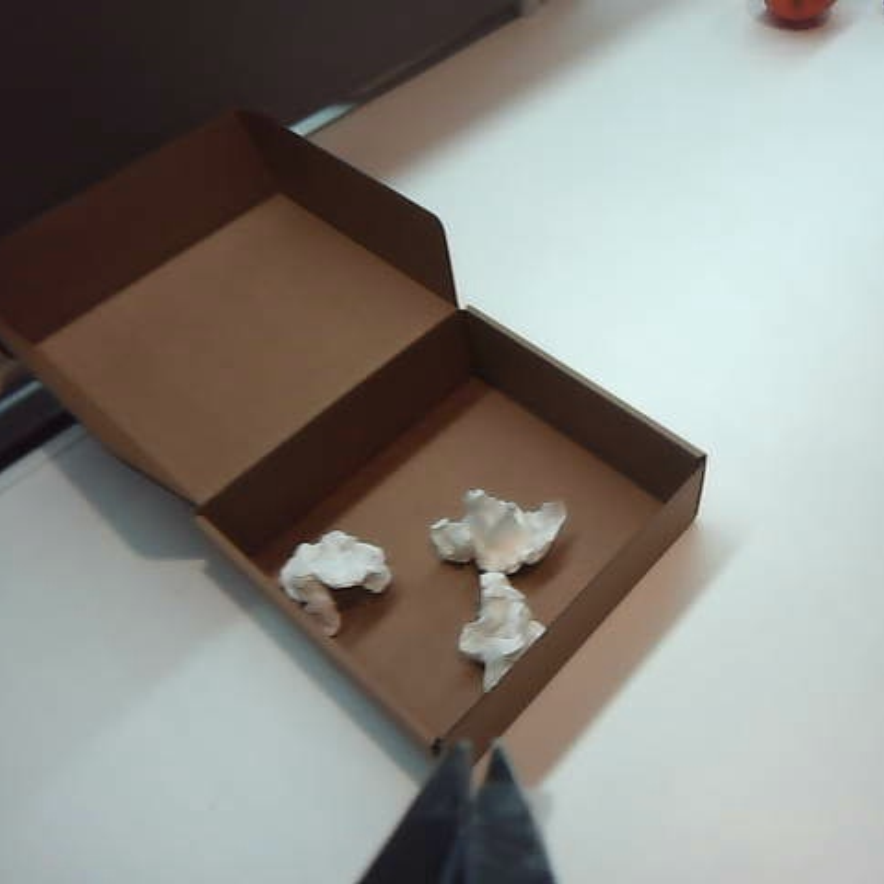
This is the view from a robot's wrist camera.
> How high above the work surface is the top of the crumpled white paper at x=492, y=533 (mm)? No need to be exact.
44
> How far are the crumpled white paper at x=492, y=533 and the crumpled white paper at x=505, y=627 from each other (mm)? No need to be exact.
54
